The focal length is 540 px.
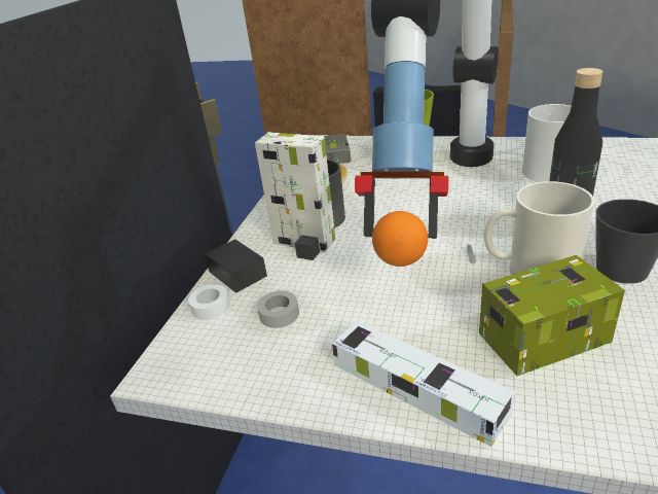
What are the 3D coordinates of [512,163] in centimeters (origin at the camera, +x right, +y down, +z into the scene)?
(34.1, -15.6, 100.6)

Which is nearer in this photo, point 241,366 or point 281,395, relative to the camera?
point 281,395

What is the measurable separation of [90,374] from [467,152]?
0.79 metres

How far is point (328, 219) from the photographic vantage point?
0.81 meters

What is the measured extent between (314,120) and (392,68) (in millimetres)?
1830

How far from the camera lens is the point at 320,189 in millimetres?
766

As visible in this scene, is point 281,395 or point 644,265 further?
point 644,265

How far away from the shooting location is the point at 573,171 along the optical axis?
0.73 meters

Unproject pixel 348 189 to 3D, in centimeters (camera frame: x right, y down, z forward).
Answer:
(3.5, -10.4, 98.2)

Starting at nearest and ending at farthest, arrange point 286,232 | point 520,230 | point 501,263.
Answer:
point 520,230
point 501,263
point 286,232

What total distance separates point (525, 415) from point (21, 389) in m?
0.72

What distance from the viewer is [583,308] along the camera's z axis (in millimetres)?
557

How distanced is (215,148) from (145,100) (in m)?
1.08

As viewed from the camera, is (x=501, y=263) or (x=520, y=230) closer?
(x=520, y=230)

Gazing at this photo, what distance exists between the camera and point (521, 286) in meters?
0.59

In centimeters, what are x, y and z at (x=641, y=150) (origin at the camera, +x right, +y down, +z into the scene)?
(57.4, -17.7, 99.5)

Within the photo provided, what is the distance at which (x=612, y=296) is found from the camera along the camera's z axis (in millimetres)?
563

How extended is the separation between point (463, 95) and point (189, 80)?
61.8cm

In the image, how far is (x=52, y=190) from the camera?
85.6cm

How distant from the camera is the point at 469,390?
0.52 meters

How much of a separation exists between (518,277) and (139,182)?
2.510 ft

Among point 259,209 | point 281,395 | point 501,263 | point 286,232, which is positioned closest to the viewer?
point 281,395

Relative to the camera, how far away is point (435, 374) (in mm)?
546
